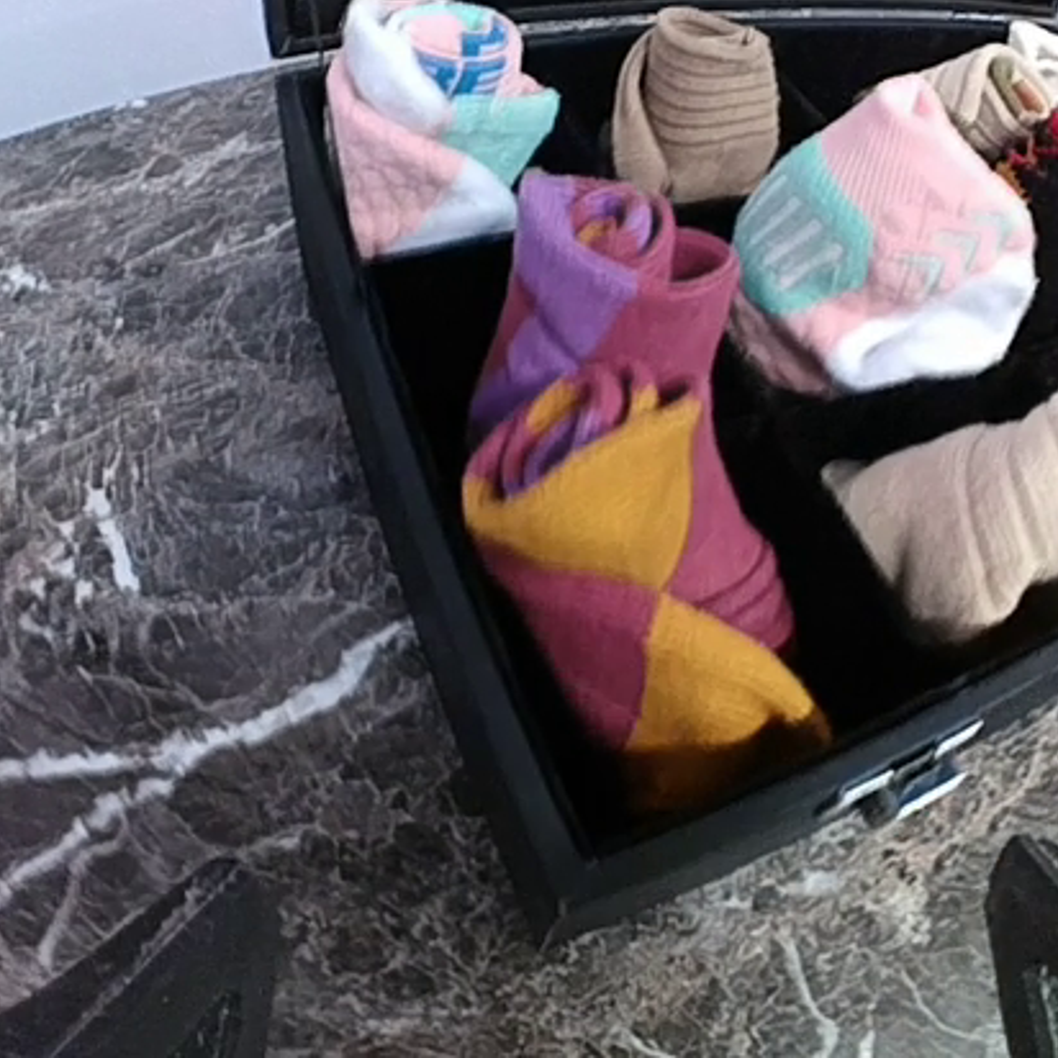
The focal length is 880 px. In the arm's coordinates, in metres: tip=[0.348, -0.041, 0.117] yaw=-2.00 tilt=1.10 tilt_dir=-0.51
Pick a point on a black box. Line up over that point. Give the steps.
Black box: at (581, 846)
Where the gripper would land: (571, 977)
Offset right in the picture: about -0.004 m
Offset up in the picture: about 0.015 m
Picture right, in the arm's axes = (cos(yaw), sin(yaw)) = (cos(-2.00), sin(-2.00)) = (-0.416, -0.909)
Picture up, in the arm's axes = (-sin(yaw), cos(yaw)) = (0.909, -0.416)
Move = offset right * picture right + offset up * picture up = -0.004 * (-0.416, -0.909) + 0.015 * (0.909, -0.416) = (0.015, -0.003) m
Target = tip + move = (0.348, -0.041) + (0.015, -0.003) = (0.363, -0.044) m
Length of the move = sqrt(0.015^2 + (-0.003)^2) = 0.015 m
Lined up before the move (within 0.02 m)? 0.015 < 0.02, so yes
